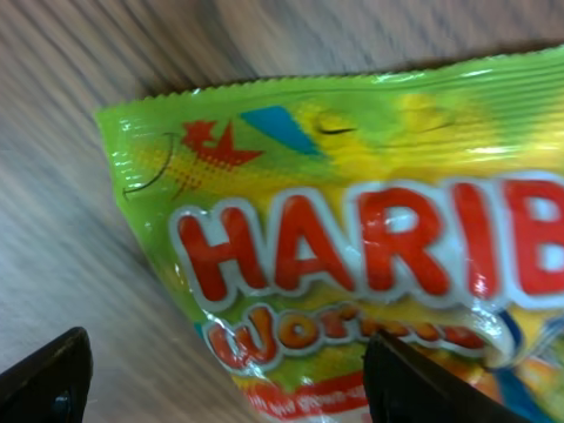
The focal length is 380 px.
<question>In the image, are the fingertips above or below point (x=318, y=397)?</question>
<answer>In the image, the fingertips are above point (x=318, y=397).</answer>
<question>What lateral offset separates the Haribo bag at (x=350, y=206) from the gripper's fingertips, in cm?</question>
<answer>My estimate is 3.0 cm to the right.</answer>
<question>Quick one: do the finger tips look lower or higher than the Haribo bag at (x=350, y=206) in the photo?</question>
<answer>The finger tips are lower in the photo.</answer>
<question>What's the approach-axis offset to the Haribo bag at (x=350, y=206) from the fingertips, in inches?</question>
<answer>0.5 in in the pointing direction.</answer>
